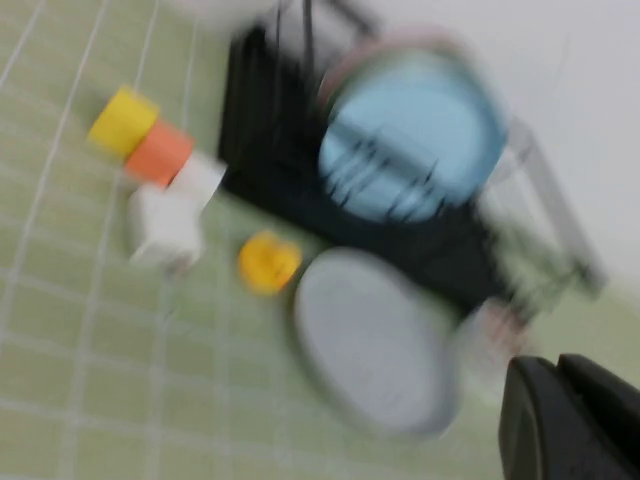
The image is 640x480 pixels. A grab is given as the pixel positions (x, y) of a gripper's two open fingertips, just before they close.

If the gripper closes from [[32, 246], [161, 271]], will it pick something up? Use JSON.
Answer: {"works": false, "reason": "finger_hits_object"}

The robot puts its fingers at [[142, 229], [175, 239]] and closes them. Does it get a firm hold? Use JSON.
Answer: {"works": false, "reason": "too_narrow"}

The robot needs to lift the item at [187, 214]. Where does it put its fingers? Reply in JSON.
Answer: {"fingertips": [[108, 221], [205, 247]]}

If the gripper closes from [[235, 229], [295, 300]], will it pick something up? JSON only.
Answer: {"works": true}

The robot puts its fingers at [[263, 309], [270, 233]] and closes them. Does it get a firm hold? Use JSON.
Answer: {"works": true}

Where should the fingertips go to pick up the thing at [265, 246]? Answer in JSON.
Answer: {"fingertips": [[243, 227], [281, 307]]}

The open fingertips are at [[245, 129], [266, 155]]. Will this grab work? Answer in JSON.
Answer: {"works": true}

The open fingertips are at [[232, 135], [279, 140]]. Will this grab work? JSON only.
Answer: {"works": true}

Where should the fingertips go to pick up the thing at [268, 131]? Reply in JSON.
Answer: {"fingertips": [[241, 132], [276, 151]]}

